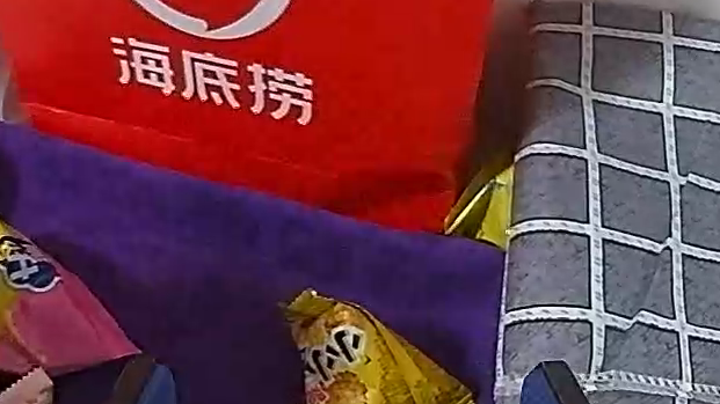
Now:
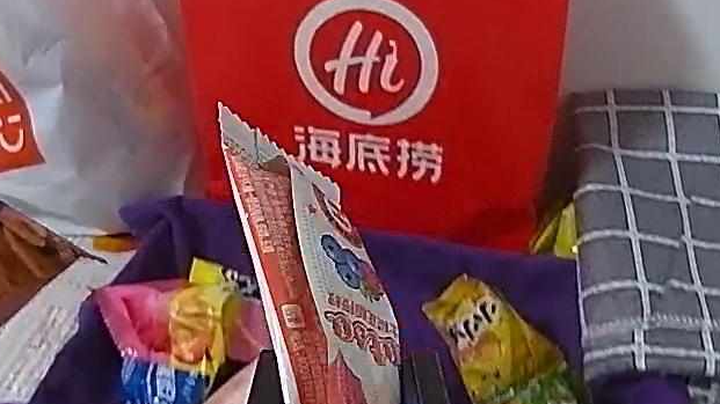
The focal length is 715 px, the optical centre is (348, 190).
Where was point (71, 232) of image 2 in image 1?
out of view
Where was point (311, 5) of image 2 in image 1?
out of view
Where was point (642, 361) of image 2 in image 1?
out of view
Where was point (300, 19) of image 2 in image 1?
out of view
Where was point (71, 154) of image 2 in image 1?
out of view
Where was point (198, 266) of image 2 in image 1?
out of view
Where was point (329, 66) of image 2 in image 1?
out of view
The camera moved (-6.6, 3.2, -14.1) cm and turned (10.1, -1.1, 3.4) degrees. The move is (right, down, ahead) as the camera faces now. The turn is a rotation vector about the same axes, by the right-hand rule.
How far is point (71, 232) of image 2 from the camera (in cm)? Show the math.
Match in image 1: out of view, so can't triangulate
Depth ≈ 51.2 cm
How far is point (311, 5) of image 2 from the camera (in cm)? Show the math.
Match in image 1: out of view, so can't triangulate
Depth ≈ 38.7 cm
